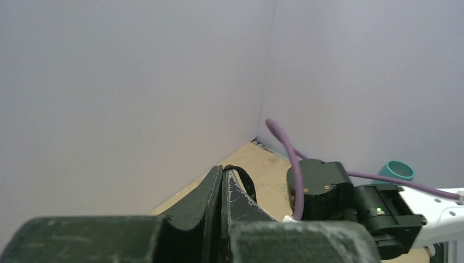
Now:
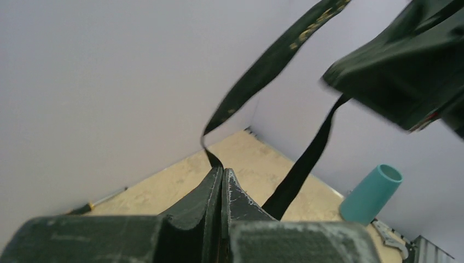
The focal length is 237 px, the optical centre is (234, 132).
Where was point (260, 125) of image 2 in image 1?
[266, 135]
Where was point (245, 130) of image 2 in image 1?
[252, 141]
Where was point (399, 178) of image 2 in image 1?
[410, 173]
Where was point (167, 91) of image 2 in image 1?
[165, 122]
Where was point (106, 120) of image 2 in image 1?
[112, 160]
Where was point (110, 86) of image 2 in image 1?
[110, 129]
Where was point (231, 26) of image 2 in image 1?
[217, 49]
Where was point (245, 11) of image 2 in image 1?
[229, 32]
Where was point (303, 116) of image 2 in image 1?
[306, 121]
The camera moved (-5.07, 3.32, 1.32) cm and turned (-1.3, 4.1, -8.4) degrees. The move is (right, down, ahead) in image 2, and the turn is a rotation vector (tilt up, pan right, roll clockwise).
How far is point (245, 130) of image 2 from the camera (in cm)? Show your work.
Match in image 1: (252, 141)
Lens distortion: small
Corrected for the turn = (252, 141) rotated by (1.3, -4.1, 8.4) degrees = (234, 137)
Disparity in x = 234 − 245 = -11 px
Pixels from centre = 234 − 234 = 0 px
Depth = (focal length × move right − pixels from centre × move ahead) ÷ disparity = (237 × (-5.07) − 0 × 1.32) ÷ (-11) = (-1201.59 − 0) ÷ (-11) = -1201.59 ÷ (-11) = 109.2 cm
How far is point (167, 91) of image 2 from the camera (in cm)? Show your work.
Match in image 1: (165, 122)
Lens distortion: small
Corrected for the turn = (165, 122) rotated by (1.3, -4.1, 8.4) degrees = (149, 105)
Disparity in x = 149 − 167 = -18 px
Pixels from centre = 149 − 234 = -85 px
Depth = (focal length × move right − pixels from centre × move ahead) ÷ disparity = (237 × (-5.07) − (-85) × 1.32) ÷ (-18) = (-1201.59 − (-112.2)) ÷ (-18) = -1089.39 ÷ (-18) = 60.5 cm
